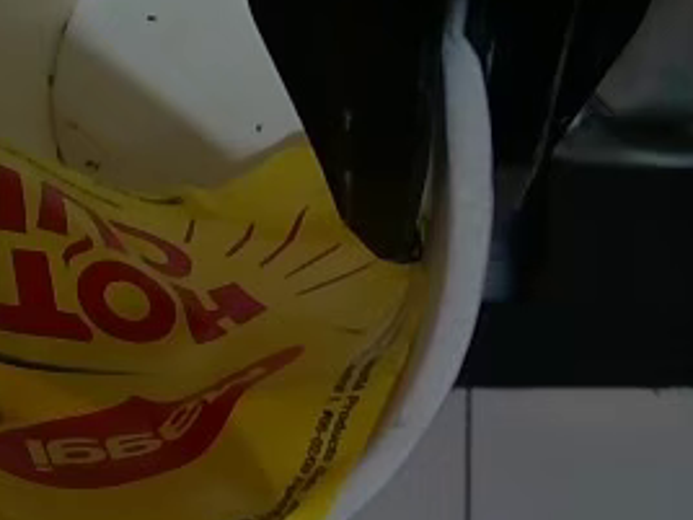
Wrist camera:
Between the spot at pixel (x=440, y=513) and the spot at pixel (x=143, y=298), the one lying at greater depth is the spot at pixel (x=440, y=513).
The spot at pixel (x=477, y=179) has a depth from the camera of 76 mm.
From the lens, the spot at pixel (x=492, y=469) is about 652 mm away.
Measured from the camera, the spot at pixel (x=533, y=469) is 651 mm away.
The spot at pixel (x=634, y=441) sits 650 mm from the camera.
